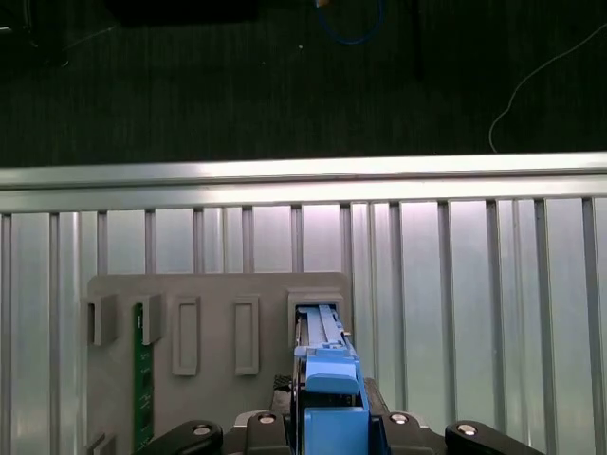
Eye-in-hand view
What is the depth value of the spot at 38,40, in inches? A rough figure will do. I'd say 42 in.
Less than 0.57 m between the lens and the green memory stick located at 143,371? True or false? True.
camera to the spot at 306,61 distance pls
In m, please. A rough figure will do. It's roughly 1.12 m from the lens.
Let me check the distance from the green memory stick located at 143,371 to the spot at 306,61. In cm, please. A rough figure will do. About 105 cm, straight-line.
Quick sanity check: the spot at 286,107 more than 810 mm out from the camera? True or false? True.
